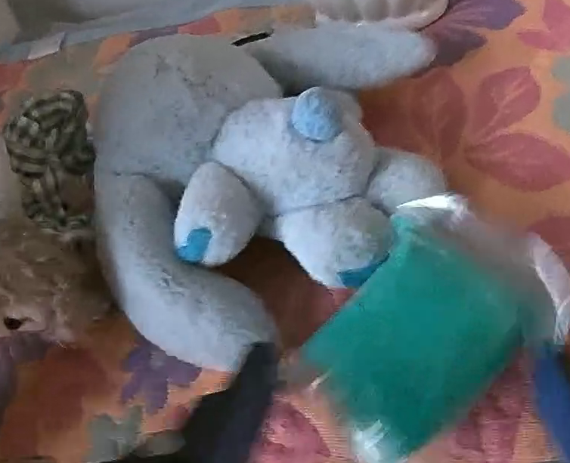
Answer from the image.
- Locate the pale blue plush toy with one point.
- x=290, y=163
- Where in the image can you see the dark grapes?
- No dark grapes in view
